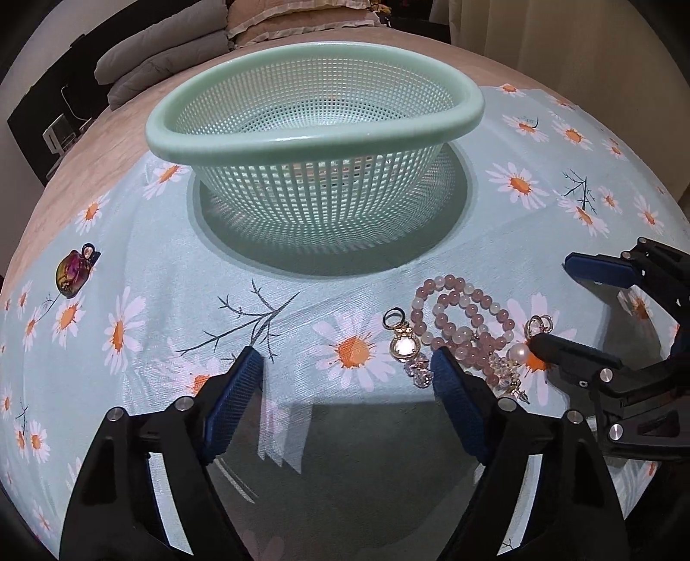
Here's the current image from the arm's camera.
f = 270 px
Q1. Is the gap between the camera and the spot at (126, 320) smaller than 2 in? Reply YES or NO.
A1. NO

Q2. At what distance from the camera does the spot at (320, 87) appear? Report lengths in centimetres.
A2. 21 cm

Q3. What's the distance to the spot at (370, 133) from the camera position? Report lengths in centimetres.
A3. 7 cm

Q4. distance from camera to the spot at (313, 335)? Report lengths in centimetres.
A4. 12 cm

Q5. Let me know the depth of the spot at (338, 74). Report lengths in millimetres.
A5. 193 mm

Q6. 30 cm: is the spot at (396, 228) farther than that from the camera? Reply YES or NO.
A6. NO

